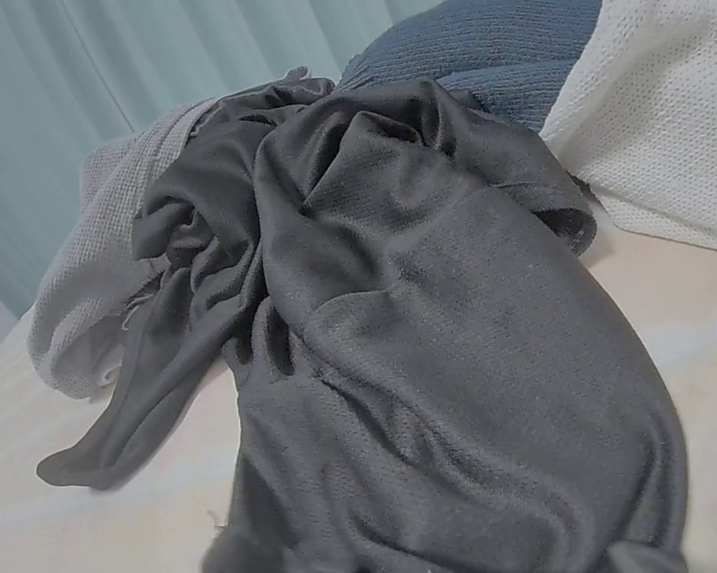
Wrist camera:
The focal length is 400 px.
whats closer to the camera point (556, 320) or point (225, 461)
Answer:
Point (556, 320).
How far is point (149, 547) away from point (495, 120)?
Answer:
Approximately 8.9 inches.
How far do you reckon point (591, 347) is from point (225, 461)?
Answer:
Approximately 5.4 inches.
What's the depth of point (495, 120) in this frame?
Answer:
Approximately 6.7 inches.
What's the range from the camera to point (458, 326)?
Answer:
Approximately 4.5 inches.
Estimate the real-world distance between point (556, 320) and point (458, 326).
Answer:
Approximately 1.1 inches.
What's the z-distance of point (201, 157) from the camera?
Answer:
Approximately 8.6 inches.
